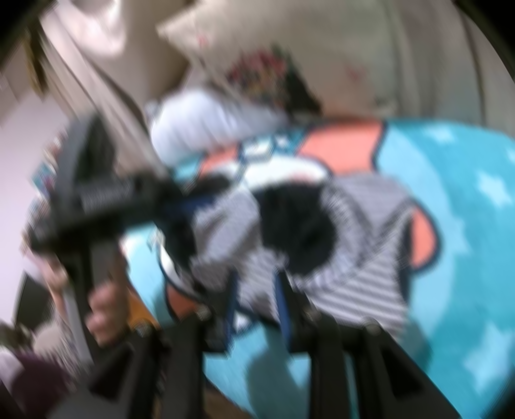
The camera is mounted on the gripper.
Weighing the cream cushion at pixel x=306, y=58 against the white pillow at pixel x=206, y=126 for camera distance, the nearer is the cream cushion.
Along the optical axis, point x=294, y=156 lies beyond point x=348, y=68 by 10.6 centimeters.
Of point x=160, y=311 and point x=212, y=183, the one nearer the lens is point x=212, y=183.
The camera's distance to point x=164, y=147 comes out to 45.0 centimeters.
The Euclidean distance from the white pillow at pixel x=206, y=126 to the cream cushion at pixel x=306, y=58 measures 24.9 centimeters.
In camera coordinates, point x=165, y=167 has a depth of 54.8 centimeters.
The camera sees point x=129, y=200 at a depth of 7.8 centimeters.
